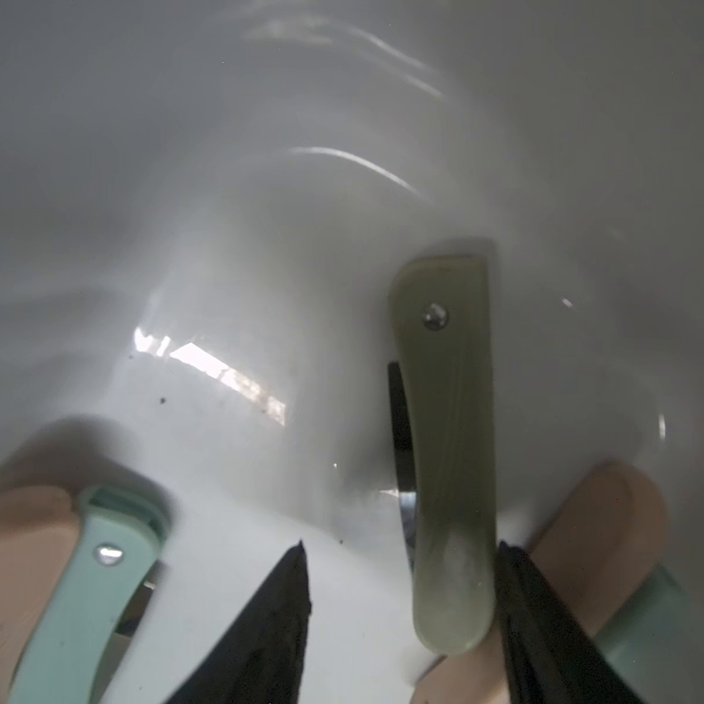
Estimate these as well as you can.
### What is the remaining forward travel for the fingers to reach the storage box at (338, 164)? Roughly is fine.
0.02 m or so.

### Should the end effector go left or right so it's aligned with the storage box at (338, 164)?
I'm going with left.

